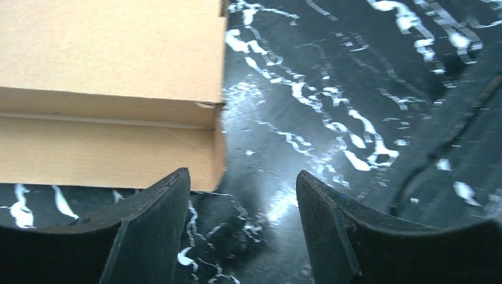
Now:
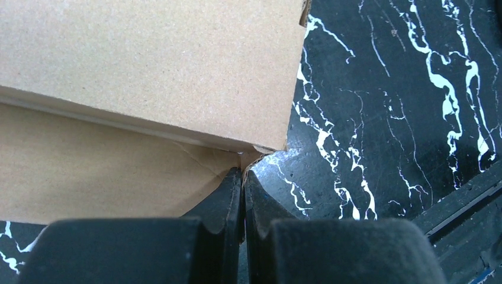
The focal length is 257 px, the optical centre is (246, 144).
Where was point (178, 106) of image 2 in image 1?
[156, 86]
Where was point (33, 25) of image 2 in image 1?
[56, 72]
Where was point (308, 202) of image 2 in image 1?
[309, 144]
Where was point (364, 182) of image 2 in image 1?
[352, 111]
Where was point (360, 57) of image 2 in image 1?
[303, 16]
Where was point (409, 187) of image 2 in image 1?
[400, 101]
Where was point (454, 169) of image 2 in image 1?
[439, 71]
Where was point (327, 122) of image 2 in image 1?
[296, 75]
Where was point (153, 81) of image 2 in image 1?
[135, 77]
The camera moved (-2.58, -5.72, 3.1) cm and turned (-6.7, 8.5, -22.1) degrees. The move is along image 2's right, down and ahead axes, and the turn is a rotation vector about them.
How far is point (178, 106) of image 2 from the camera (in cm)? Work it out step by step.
Match in image 1: (156, 86)
Lens distortion: small
Corrected for the turn = (156, 86) rotated by (6.7, -8.5, 22.1) degrees = (145, 9)
Shift in y = 9 - 106 = -97 px
Pixels from centre = 9 - 144 = -135 px
Depth = (focal length * move down - pixels from centre * move ahead) / shift = (257 * (-5.72) - (-135) * 3.1) / (-97) = (-1470.04 - (-418.5)) / (-97) = -1051.54 / (-97) = 10.8 cm
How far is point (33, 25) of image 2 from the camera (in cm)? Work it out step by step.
Match in image 1: (56, 72)
Lens distortion: small
Corrected for the turn = (56, 72) rotated by (6.7, -8.5, 22.1) degrees = (33, -62)
Shift in y = -62 - 25 = -87 px
Pixels from centre = -62 - 144 = -206 px
Depth = (focal length * move down - pixels from centre * move ahead) / shift = (257 * (-5.72) - (-206) * 3.1) / (-87) = (-1470.04 - (-638.6)) / (-87) = -831.44 / (-87) = 9.6 cm
